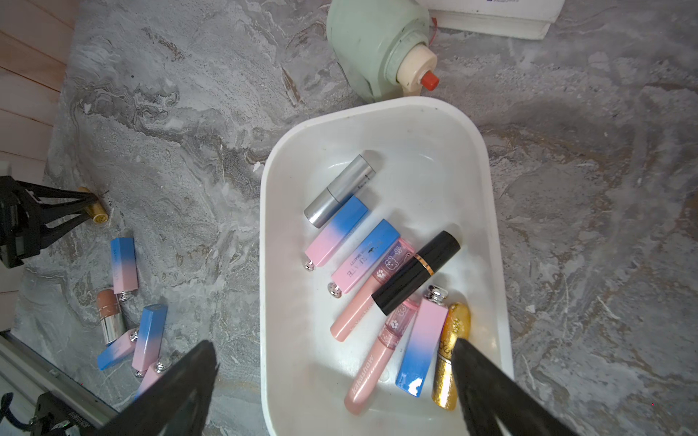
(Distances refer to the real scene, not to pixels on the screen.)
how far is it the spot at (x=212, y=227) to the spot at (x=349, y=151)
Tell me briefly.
Approximately 19.6 centimeters.
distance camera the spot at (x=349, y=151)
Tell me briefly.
23.2 centimeters, roughly.
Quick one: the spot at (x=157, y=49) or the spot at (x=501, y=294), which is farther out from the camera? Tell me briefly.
It would be the spot at (x=157, y=49).
